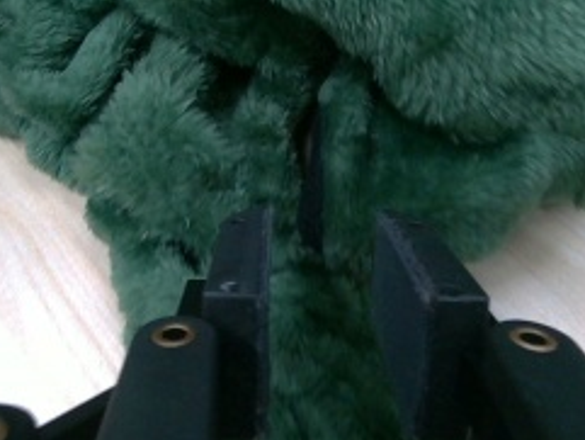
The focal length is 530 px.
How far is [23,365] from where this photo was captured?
0.137 metres

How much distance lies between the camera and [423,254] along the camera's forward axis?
8.0 centimetres

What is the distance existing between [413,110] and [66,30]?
11.2 cm

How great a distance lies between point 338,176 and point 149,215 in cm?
3.9

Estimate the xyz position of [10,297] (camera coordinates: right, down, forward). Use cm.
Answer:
(-8.0, 2.2, 14.6)

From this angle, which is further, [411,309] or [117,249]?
[117,249]

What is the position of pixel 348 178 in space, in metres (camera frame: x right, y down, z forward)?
(0.010, -0.008, 0.099)

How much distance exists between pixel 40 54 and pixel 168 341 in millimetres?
121

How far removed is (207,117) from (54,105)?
2.45 inches

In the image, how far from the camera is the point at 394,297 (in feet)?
0.268

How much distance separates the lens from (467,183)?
96 millimetres

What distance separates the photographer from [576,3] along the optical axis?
9.6 centimetres

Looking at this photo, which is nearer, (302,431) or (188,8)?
(302,431)

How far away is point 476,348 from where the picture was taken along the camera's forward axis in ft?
0.231

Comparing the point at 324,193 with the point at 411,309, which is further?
the point at 324,193

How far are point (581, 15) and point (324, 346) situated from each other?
7.5 cm

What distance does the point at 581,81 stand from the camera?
3.81 inches

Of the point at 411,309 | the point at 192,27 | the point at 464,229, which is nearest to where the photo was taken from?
the point at 411,309

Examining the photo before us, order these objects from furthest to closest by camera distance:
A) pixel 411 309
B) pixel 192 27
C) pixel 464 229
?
pixel 192 27
pixel 464 229
pixel 411 309

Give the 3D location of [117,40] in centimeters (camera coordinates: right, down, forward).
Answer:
(-4.9, -5.0, 14.4)

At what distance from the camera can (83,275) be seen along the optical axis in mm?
148

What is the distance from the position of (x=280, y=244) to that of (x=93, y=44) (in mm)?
86

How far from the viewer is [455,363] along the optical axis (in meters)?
0.071
